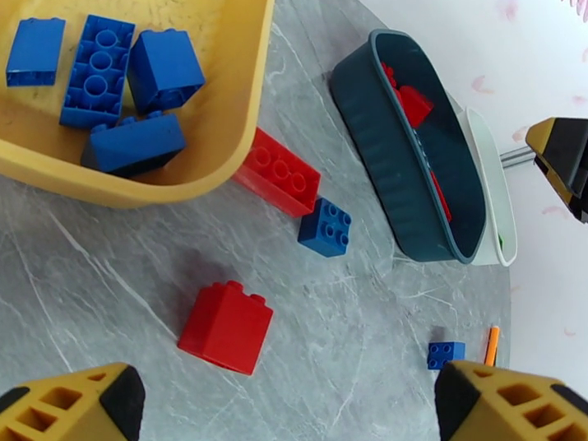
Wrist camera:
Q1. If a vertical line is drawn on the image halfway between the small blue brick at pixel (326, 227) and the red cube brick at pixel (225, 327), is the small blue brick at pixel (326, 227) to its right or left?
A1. right

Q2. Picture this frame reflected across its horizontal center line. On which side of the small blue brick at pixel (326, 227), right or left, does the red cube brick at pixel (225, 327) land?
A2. left

